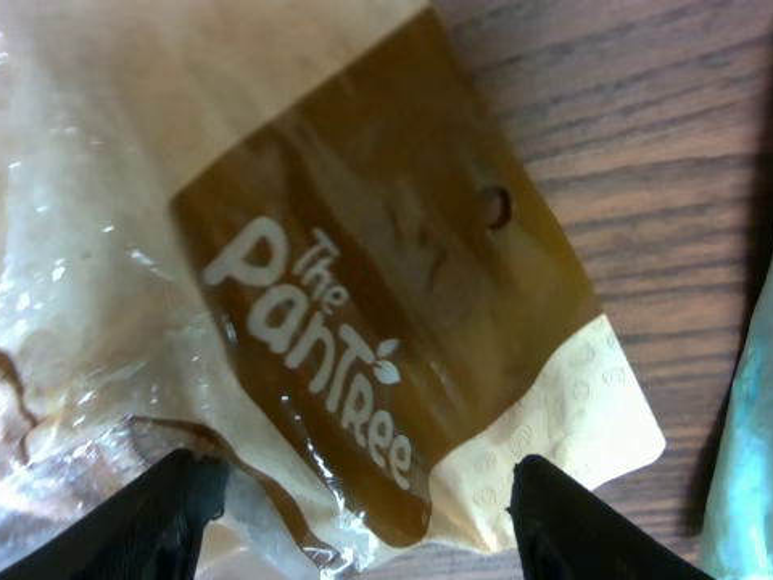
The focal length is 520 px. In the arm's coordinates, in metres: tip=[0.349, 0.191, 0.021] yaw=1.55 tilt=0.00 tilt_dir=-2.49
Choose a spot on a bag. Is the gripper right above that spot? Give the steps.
Bag: at (213, 247)
Spot straight below the gripper: (363, 444)
Offset right in the picture ≈ -0.029 m
Offset up in the picture ≈ 0.036 m
Picture right, in the arm's axes = (cos(yaw), sin(yaw)) = (cos(1.55), sin(1.55)) = (0.021, 1.000)
Picture up, in the arm's axes = (-sin(yaw), cos(yaw)) = (-1.000, 0.021)
Move = offset right × picture right + offset up × picture up = -0.029 × (0.021, 1.000) + 0.036 × (-1.000, 0.021) = (-0.037, -0.028) m
Goal = tip + move = (0.349, 0.191) + (-0.037, -0.028) = (0.312, 0.163) m
Distance to move = √((-0.037)² + (-0.028)²) = 0.046 m
Lined up (within 0.02 m)? 0.046 ≥ 0.02, so no
